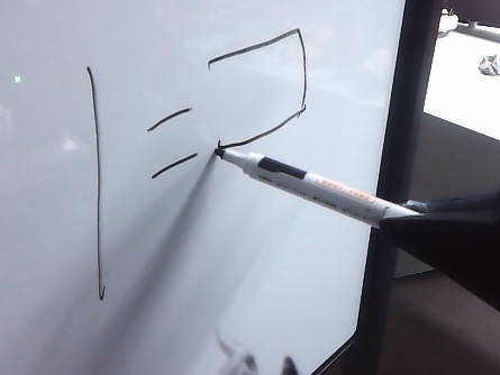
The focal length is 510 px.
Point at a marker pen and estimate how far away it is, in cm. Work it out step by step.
Position in the image: (352, 202)
Edges: (310, 200), (320, 175)
Size in the image = √((320 − 310)² + (200 − 175)²) = 27 px
True size ≈ 1.5 cm
Distance = focal length × true size / size in the image = 510 × 1.5 / 27 = 28.3 cm
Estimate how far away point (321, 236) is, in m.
0.439
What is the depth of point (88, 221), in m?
0.253
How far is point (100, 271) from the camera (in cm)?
27.0
